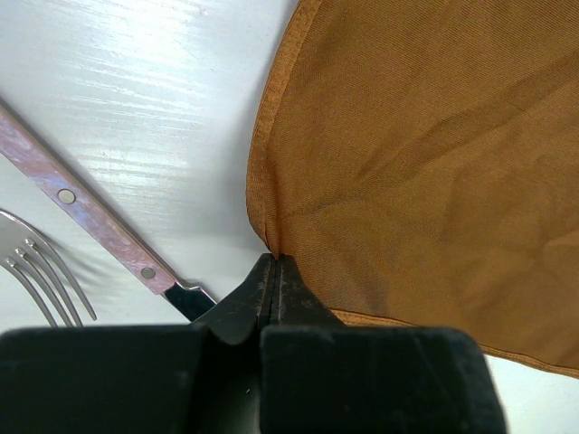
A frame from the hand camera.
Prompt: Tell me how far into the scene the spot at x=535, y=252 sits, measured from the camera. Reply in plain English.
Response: From the lens, the spot at x=535, y=252 is about 0.192 m away.

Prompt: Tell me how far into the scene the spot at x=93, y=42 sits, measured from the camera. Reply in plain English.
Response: From the lens, the spot at x=93, y=42 is about 0.123 m away.

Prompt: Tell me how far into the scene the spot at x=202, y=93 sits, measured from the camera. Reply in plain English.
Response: From the lens, the spot at x=202, y=93 is about 0.136 m away.

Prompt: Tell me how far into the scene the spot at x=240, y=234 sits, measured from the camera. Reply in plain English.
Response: From the lens, the spot at x=240, y=234 is about 0.166 m away.

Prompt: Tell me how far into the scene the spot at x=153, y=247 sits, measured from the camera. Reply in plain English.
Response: From the lens, the spot at x=153, y=247 is about 0.163 m away.

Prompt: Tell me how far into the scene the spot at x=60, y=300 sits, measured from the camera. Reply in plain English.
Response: From the lens, the spot at x=60, y=300 is about 0.167 m away.

